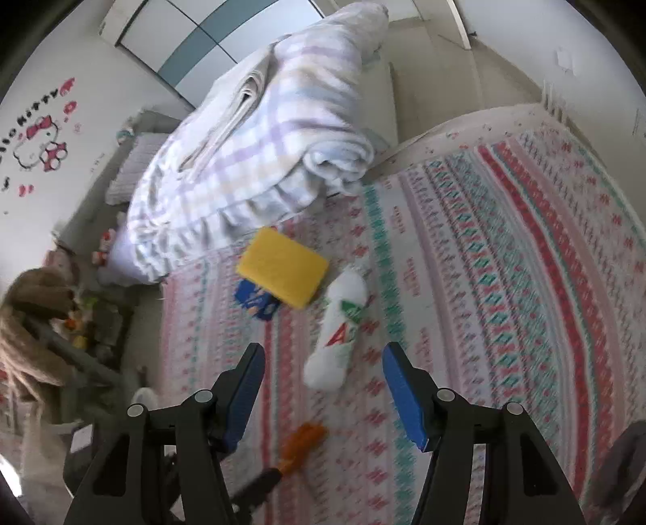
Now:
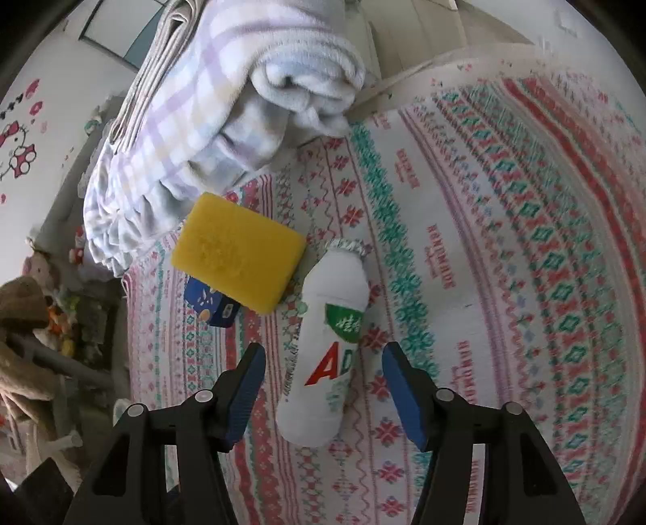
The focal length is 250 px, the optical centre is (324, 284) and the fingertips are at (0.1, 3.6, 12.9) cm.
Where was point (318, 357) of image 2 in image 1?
[333, 332]
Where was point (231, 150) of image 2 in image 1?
[280, 196]
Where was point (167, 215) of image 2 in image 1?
[223, 236]
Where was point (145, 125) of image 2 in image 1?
[212, 165]
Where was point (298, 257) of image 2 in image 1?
[323, 275]
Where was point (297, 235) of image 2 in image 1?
[324, 260]
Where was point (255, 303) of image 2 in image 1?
[294, 301]
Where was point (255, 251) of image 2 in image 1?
[297, 268]
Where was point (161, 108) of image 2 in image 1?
[229, 156]
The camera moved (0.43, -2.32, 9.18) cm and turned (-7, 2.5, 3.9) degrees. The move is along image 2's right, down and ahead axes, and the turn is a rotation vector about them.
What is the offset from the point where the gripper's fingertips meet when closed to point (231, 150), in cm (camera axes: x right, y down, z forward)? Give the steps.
In image 1: (280, 196)
Lens distortion: too large to triangulate
Depth by eye ~ 16.9 cm
Right of the camera ~ -7.5 cm
Down from the camera ~ -10.7 cm
From the fingertips = (right, down, depth) - fingertips = (-7.5, -10.7, 16.9) - (0.1, 3.6, 12.9) = (-7.6, -14.3, 4.0) cm
Between the fingers? no
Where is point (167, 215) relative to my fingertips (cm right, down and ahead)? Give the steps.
In image 1: (223, 236)
Lens distortion: too large to triangulate
Depth by eye ~ 21.7 cm
Right of the camera ~ -16.6 cm
Down from the camera ~ -7.2 cm
From the fingertips = (right, down, depth) - fingertips = (-16.6, -7.2, 21.7) - (0.1, 3.6, 12.9) = (-16.7, -10.8, 8.8) cm
Between the fingers? no
